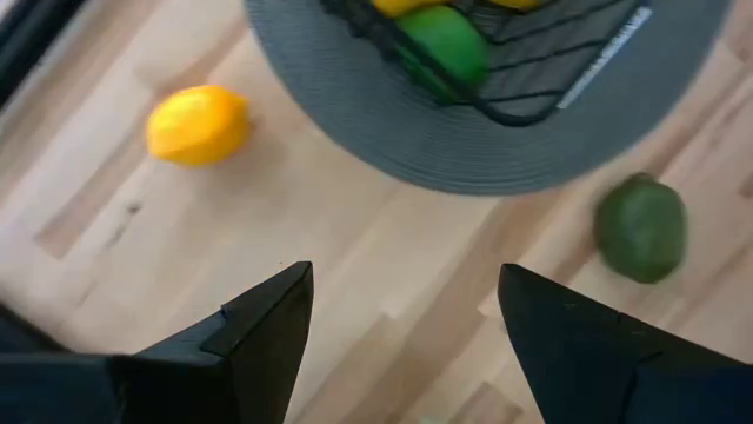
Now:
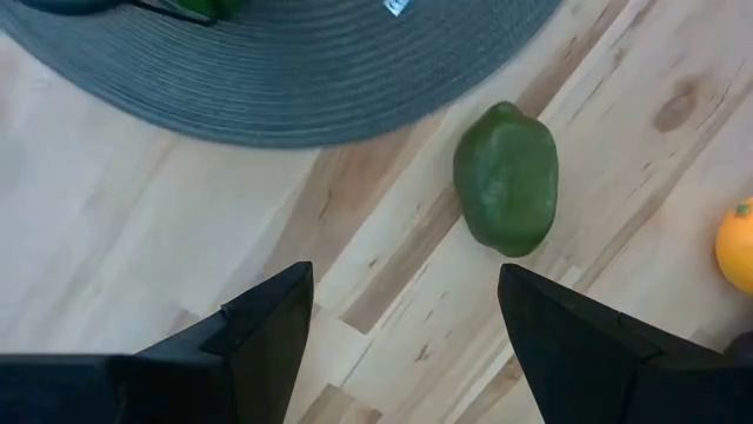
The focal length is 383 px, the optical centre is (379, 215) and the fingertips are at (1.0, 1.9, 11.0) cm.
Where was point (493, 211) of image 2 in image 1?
[639, 247]
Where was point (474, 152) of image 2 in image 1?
[623, 206]
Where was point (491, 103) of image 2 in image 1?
[626, 173]
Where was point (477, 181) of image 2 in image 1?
[626, 226]
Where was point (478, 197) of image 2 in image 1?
[627, 237]
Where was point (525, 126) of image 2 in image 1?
[661, 190]
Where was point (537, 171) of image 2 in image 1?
[670, 219]
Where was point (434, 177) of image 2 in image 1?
[578, 223]
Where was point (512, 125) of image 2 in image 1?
[651, 187]
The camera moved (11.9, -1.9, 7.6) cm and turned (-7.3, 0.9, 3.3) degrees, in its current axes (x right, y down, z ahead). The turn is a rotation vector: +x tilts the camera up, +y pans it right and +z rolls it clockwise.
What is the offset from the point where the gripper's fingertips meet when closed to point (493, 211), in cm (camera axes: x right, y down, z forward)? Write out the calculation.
In image 1: (639, 247)
Lens distortion: small
Corrected for the turn = (639, 247) rotated by (7.3, -0.9, -3.3) degrees = (630, 183)
Parallax in x = 630 - 493 = 137 px
Pixels from centre = 630 - 379 = 251 px
Depth = (focal length * move right - pixels from centre * move ahead) / parallax = (383 * 11.9 - 251 * 7.6) / 137 = (4557.7 - 1907.6) / 137 = 2650.1 / 137 = 19.3 cm
Right of the camera = (x - centre x) * depth / focal length = (493 - 379) * 19.3 / 383 = 5.7 cm
Down from the camera = (y - centre y) * depth / focal length = (211 - 215) * 19.3 / 383 = -0.2 cm
Offset = (right, down, depth) - fingertips = (5.7, -0.2, 19.3) - (1.0, 1.9, 11.0) = (4.7, -2.1, 8.3) cm
If I closed now, would that point be between the fingertips? no
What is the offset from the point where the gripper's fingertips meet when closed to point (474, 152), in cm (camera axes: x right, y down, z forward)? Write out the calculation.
In image 1: (623, 206)
Lens distortion: small
Corrected for the turn = (623, 206) rotated by (7.3, -0.9, -3.3) degrees = (616, 143)
Parallax in x = 616 - 474 = 142 px
Pixels from centre = 616 - 379 = 237 px
Depth = (focal length * move right - pixels from centre * move ahead) / parallax = (383 * 11.9 - 237 * 7.6) / 142 = (4557.7 - 1801.2) / 142 = 2756.5 / 142 = 19.4 cm
Right of the camera = (x - centre x) * depth / focal length = (474 - 379) * 19.4 / 383 = 4.8 cm
Down from the camera = (y - centre y) * depth / focal length = (152 - 215) * 19.4 / 383 = -3.2 cm
Offset = (right, down, depth) - fingertips = (4.8, -3.2, 19.4) - (1.0, 1.9, 11.0) = (3.8, -5.1, 8.4) cm
If I closed now, would that point be between the fingertips? no
